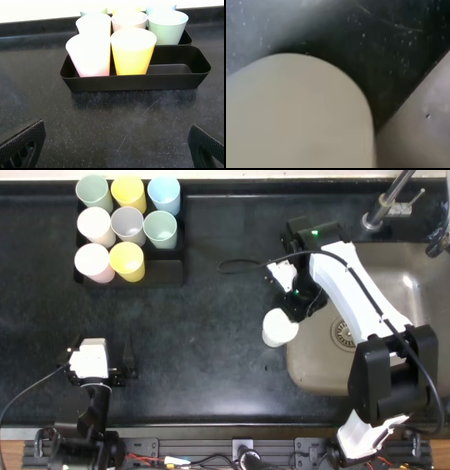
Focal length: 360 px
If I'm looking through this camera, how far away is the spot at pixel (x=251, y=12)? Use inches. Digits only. 5.7
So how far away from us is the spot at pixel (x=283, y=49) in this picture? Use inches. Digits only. 5.8
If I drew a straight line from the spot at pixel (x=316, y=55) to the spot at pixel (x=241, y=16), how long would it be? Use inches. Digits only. 1.2
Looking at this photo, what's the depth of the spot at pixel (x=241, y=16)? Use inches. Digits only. 5.8
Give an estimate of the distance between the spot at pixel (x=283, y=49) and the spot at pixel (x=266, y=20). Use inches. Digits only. 0.5
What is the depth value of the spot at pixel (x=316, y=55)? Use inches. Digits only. 5.7
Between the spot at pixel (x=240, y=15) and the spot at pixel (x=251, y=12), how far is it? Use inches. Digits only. 0.2
